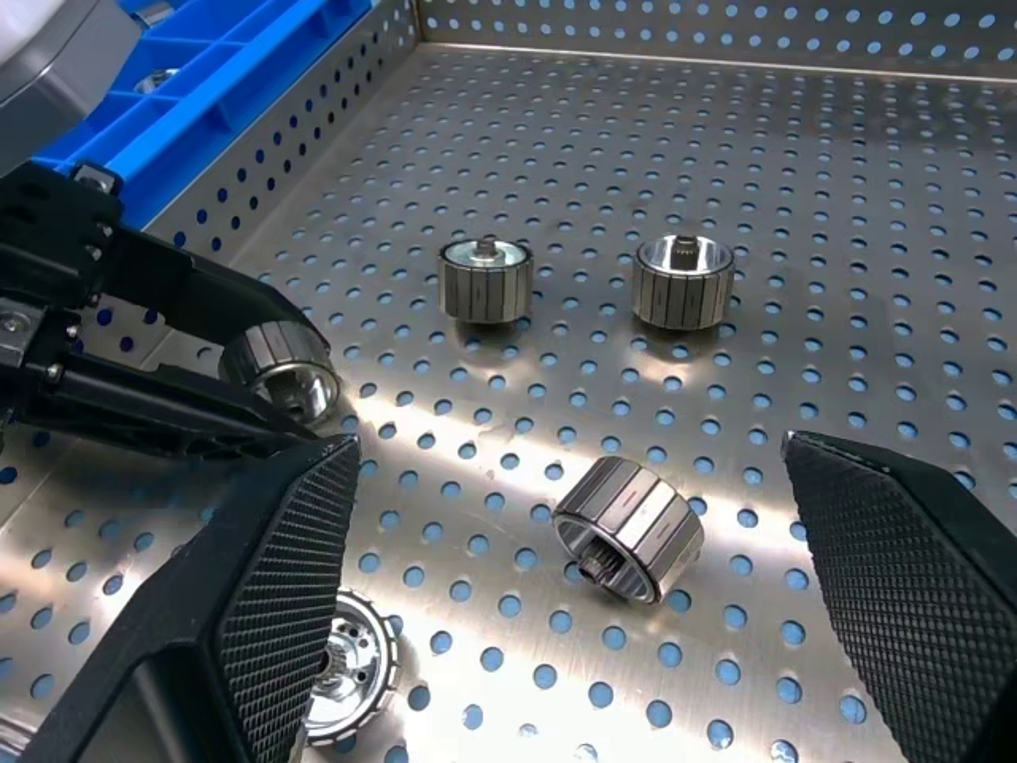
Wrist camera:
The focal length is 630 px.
To grasp the metal roller at (684, 274), what opening width is needed (mm)? -> 38
Please estimate how far the blue tray at (143, 147) lies from the metal roller at (684, 274). (Unit: mm) -> 228
how far away is the metal roller at (684, 274) from the camera in this shot
(Unit: mm) -> 239
Please tell me the depth of the blue tray at (143, 147) as seen from the camera. (Unit: mm) -> 260
